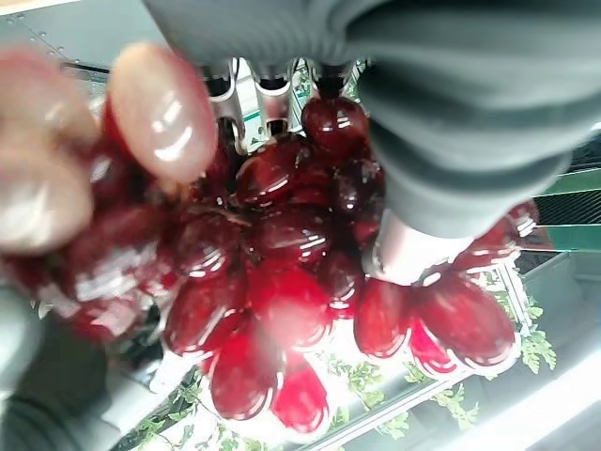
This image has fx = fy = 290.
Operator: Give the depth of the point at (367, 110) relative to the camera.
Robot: Maybe 2.5 inches.
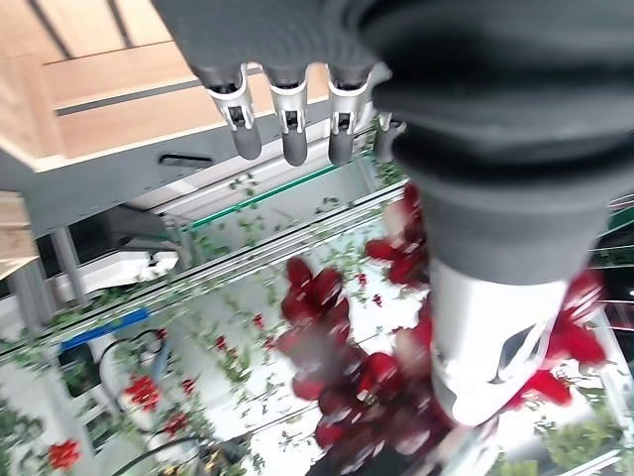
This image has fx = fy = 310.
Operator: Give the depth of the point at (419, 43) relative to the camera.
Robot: Maybe 2.0 inches.
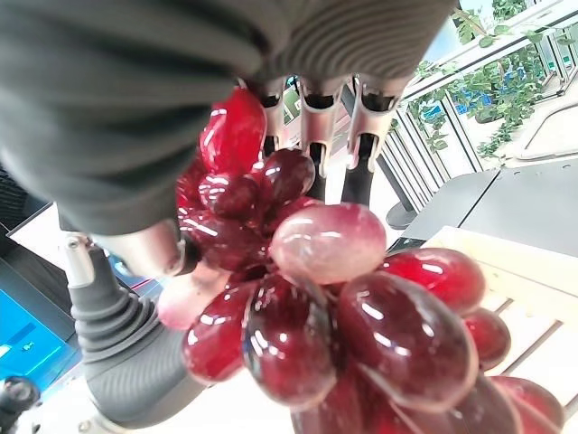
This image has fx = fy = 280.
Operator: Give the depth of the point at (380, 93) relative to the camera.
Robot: Maybe 4.4 inches.
